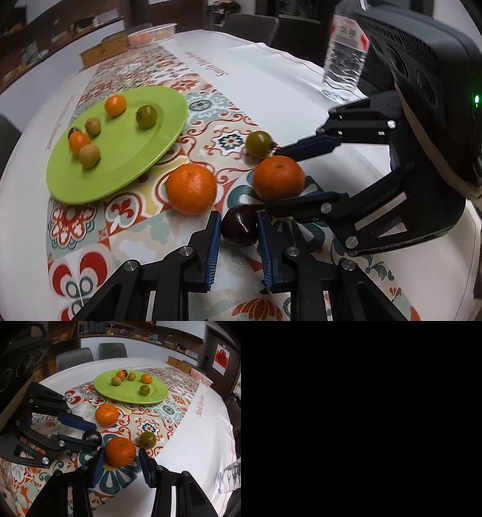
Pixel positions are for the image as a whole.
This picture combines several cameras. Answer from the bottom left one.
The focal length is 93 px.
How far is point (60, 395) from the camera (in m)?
0.117
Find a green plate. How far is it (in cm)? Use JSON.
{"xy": [159, 396], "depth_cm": 21.1}
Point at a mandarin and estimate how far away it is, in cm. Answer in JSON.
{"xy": [120, 451], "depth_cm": 10.3}
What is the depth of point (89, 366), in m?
0.408
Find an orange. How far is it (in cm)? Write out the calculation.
Pixel: (106, 414)
Edges: (95, 419), (118, 411)
Span in pixels = √((118 - 95)² + (419 - 411)²) = 24 px
True span ≈ 3.9 cm
Distance = focal length · true span / span in pixels = 93 · 3.9 / 24 = 15.1 cm
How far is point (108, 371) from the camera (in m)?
0.290
